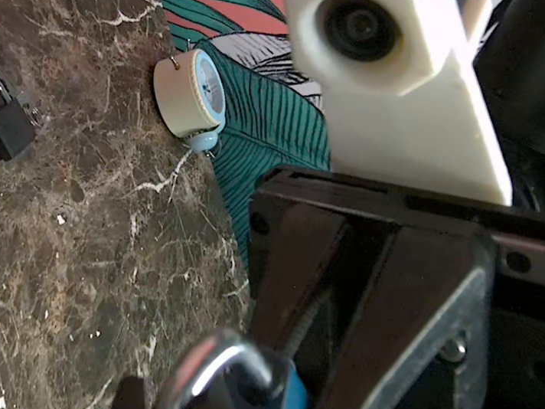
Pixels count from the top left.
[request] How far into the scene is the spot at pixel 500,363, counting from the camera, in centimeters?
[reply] 16.4 centimeters
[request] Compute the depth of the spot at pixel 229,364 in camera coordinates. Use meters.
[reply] 0.099 meters
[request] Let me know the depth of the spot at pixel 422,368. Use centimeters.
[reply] 13.4 centimeters
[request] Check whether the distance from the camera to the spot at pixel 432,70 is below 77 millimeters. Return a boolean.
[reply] false
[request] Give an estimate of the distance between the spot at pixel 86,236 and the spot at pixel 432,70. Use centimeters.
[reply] 31.0 centimeters
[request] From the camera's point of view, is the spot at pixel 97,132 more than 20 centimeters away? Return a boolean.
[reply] true
